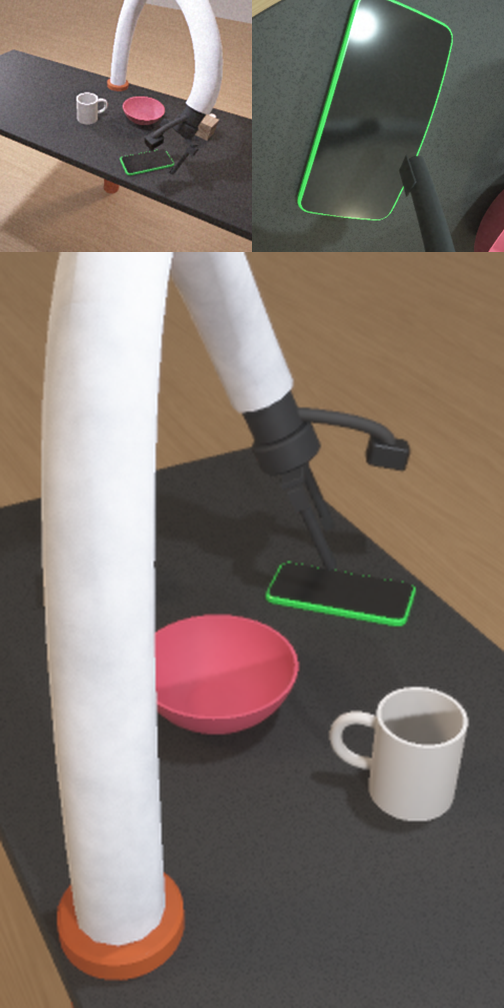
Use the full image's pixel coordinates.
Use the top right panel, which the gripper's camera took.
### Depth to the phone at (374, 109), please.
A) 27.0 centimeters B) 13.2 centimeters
B

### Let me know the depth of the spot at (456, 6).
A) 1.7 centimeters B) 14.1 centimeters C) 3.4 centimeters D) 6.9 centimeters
B

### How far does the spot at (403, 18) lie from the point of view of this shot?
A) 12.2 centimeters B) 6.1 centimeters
A

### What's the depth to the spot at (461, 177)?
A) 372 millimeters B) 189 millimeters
B

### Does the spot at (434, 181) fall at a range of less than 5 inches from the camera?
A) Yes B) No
B

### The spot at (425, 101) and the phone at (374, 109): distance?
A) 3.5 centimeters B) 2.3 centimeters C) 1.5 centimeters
A

